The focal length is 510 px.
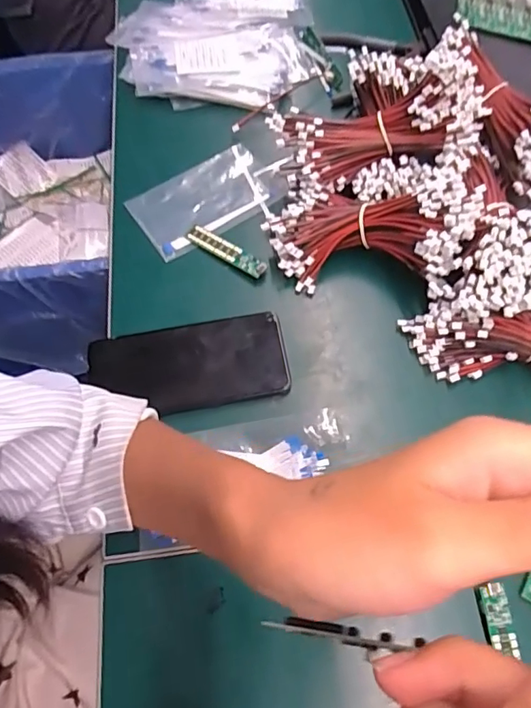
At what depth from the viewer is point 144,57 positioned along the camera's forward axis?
52.9 cm

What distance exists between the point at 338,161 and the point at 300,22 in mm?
240

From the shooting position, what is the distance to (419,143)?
429 millimetres

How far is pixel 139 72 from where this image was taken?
522 millimetres

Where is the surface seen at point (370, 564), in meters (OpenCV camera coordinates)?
(0.027, 0.053, 0.128)

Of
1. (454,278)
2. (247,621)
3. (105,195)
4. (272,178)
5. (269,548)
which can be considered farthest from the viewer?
(105,195)

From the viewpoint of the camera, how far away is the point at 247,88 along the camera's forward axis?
1.710ft

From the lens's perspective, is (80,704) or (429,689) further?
(80,704)

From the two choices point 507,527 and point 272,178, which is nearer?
point 507,527

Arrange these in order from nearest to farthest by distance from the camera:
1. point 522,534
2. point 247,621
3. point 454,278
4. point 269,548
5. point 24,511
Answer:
point 522,534 < point 269,548 < point 24,511 < point 247,621 < point 454,278

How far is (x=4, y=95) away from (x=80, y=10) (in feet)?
0.561

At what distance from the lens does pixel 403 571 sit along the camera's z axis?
12.5cm

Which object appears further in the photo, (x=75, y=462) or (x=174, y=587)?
(x=174, y=587)

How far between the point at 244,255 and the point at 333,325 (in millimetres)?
100

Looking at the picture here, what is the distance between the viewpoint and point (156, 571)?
1.166ft

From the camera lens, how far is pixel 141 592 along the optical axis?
0.350 metres

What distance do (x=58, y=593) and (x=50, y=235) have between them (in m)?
0.551

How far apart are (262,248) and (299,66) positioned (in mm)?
235

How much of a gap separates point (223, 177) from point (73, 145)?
533mm

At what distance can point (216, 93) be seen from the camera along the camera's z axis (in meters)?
0.522

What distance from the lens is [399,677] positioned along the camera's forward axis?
12.5 cm

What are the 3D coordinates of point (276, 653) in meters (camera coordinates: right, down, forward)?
(0.007, 0.186, 0.321)

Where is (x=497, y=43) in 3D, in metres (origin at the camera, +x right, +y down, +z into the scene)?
(0.244, -0.327, 0.520)
